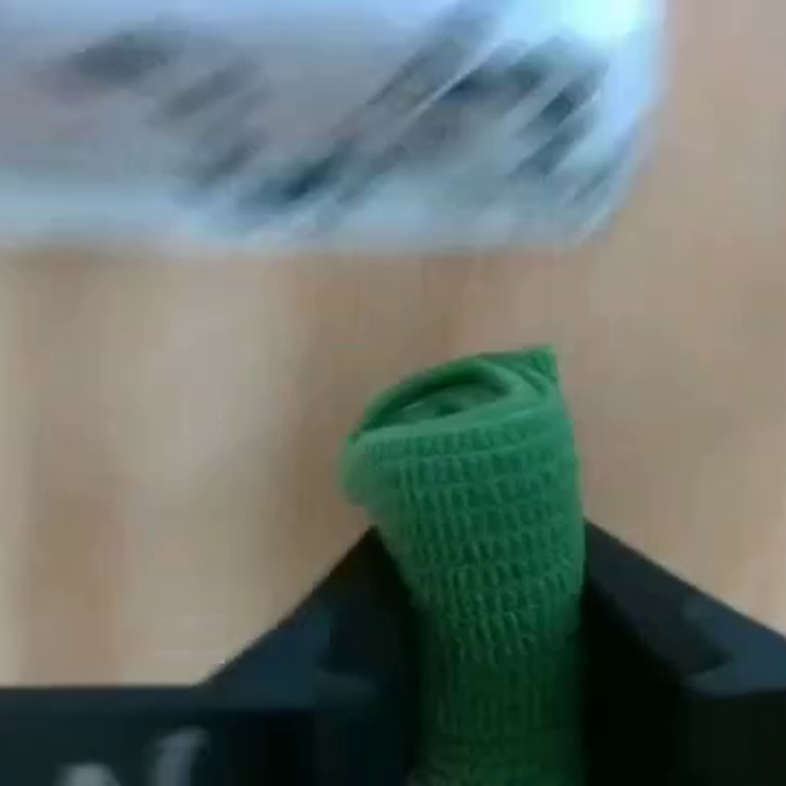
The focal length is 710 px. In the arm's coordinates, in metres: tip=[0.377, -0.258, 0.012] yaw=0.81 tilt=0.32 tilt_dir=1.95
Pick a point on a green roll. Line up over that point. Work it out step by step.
Green roll: at (474, 522)
Where the gripper would land: (470, 523)
Gap right in the picture ≈ -0.007 m
Gap up in the picture ≈ 0.007 m
Picture right, in the arm's axes = (cos(yaw), sin(yaw)) = (cos(0.81), sin(0.81)) = (0.689, 0.724)
Picture up, in the arm's axes = (-sin(yaw), cos(yaw)) = (-0.724, 0.689)
Move = gap right × picture right + gap up × picture up = -0.007 × (0.689, 0.724) + 0.007 × (-0.724, 0.689) = (-0.010, 0.000) m
Goal = tip + move = (0.377, -0.258) + (-0.010, 0.000) = (0.367, -0.258) m
Distance to move = √((-0.010)² + 0.000²) = 0.010 m
Lined up before the move (within 0.02 m)? 0.010 < 0.02, so yes
